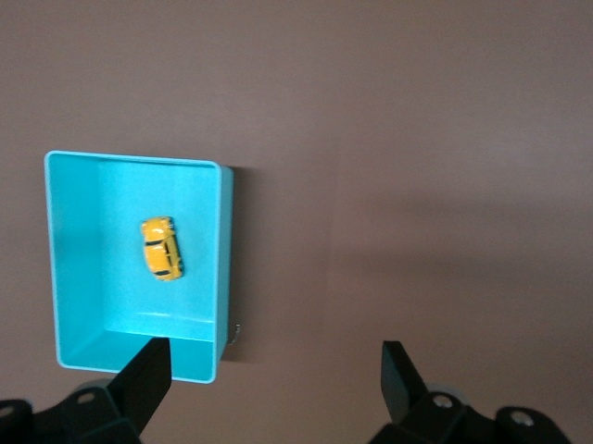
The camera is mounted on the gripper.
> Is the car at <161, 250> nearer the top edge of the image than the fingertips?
Yes.
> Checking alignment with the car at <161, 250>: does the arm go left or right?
Pretty sure it's left.
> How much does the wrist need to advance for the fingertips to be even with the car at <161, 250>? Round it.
39 centimetres ahead.
